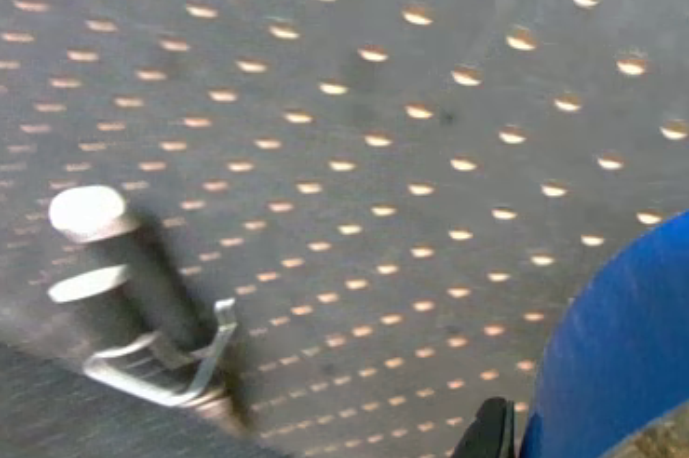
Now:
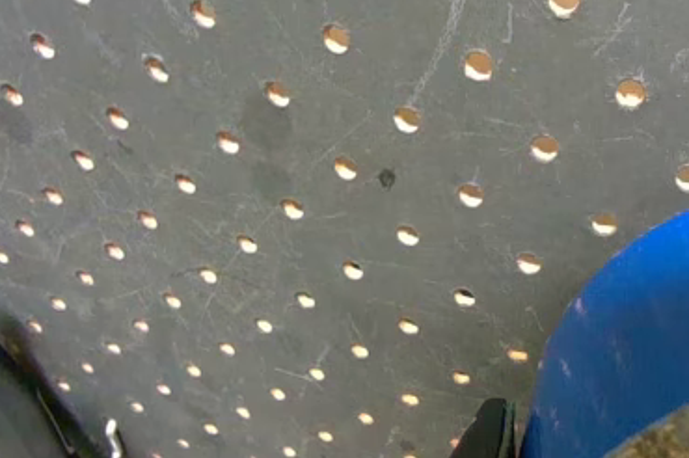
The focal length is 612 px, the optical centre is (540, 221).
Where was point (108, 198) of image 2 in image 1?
[238, 125]
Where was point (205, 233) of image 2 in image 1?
[310, 154]
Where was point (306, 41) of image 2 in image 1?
[392, 14]
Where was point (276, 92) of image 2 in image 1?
[370, 50]
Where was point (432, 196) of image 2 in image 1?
[482, 134]
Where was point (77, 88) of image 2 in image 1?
[221, 41]
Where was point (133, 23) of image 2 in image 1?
out of view
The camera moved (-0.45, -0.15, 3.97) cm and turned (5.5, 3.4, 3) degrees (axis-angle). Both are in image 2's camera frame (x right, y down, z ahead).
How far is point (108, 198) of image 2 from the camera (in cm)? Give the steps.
In image 1: (238, 125)
Lens distortion: small
With the camera's turn undone = (238, 125) rotated by (-5.5, -3.4, -3) degrees = (191, 200)
Shift in x = 191 - 108 = 83 px
Pixels from centre = 191 - 540 = -349 px
Depth = (focal length · move right - pixels from centre · move ahead) / shift = (612 · (-0.45) - (-349) · 3.97) / 83 = (-275.4 - (-1385.53)) / 83 = 1110.13 / 83 = 13.4 cm
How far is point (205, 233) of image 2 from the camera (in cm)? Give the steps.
In image 1: (310, 154)
Lens distortion: small
With the camera's turn undone = (310, 154) rotated by (-5.5, -3.4, -3) degrees = (267, 225)
Shift in x = 267 - 205 = 62 px
Pixels from centre = 267 - 540 = -273 px
Depth = (focal length · move right - pixels from centre · move ahead) / shift = (612 · (-0.45) - (-273) · 3.97) / 62 = (-275.4 - (-1083.81)) / 62 = 808.41 / 62 = 13.0 cm
